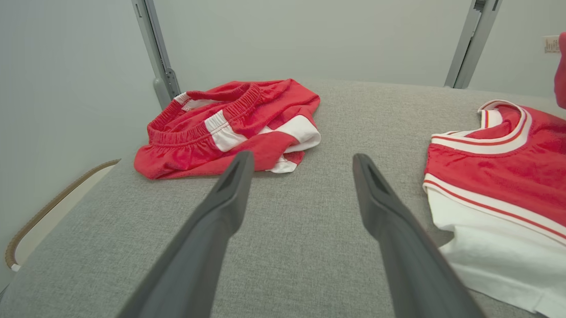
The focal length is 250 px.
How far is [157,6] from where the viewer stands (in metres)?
0.79

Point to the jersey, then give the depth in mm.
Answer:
[520,175], 236 mm

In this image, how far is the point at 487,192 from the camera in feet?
0.72

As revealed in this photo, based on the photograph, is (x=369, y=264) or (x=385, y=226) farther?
(x=369, y=264)

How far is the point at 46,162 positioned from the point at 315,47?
2.420 feet

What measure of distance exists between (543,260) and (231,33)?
875 millimetres

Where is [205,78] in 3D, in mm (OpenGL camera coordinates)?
(-284, 298, -921)

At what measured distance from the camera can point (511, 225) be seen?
0.19 metres

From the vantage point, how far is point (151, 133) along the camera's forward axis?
31.8 cm

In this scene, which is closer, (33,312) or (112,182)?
(33,312)

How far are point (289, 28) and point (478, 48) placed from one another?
0.57 metres

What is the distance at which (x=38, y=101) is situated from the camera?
0.48m

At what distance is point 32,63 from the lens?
46.4 cm

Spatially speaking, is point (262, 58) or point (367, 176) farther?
point (262, 58)

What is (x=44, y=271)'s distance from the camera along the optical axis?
0.21 meters

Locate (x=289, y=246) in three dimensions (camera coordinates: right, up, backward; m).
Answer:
(0.006, -0.073, -0.209)

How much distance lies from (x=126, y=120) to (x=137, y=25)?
27.4 cm

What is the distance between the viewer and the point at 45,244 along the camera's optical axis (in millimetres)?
239
